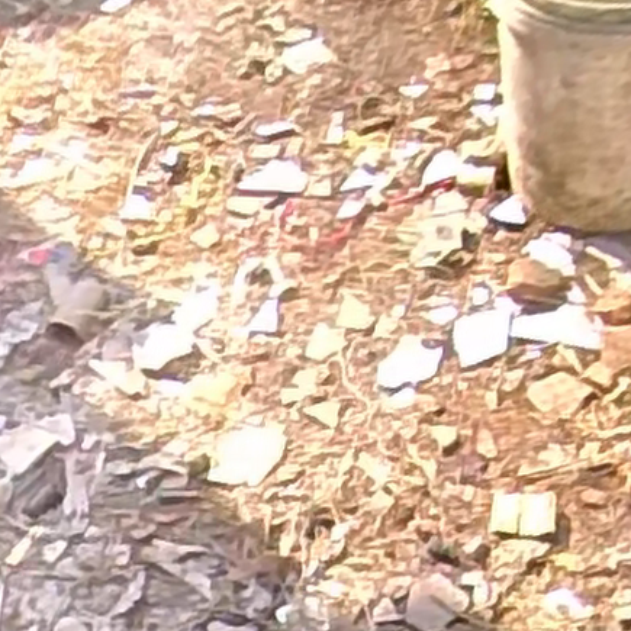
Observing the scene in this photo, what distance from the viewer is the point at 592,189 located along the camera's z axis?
1539mm

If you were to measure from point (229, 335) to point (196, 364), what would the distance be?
0.069 meters

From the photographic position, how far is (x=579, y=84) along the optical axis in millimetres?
1423

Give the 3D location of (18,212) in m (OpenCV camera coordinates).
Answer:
(-0.465, -0.160, 1.751)

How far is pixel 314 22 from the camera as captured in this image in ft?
6.992

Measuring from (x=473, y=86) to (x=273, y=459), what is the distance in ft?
2.839

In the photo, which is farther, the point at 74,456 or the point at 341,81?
the point at 341,81

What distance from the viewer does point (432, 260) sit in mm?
1570

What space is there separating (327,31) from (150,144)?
46.2 cm

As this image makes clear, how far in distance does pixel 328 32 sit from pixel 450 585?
1.234 metres

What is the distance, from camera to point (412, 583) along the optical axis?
118.2 cm

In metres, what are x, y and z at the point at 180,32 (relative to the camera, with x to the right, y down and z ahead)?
(-0.254, -0.532, 2.119)

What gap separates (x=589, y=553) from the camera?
1173 mm

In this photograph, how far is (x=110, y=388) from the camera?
1448mm

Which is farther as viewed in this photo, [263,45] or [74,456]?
[263,45]

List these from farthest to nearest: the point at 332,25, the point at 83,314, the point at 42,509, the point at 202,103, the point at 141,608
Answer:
the point at 332,25 > the point at 202,103 > the point at 83,314 > the point at 42,509 > the point at 141,608

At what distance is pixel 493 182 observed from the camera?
1.677 meters

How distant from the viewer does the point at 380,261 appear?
1580 mm

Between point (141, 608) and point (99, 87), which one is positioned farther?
point (99, 87)

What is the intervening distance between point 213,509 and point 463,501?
0.290 metres

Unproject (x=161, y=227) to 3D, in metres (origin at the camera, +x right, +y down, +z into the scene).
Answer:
(-0.234, -0.134, 1.700)

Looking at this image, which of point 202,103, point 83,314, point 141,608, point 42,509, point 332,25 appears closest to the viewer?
point 141,608

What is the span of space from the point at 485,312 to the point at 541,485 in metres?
0.311
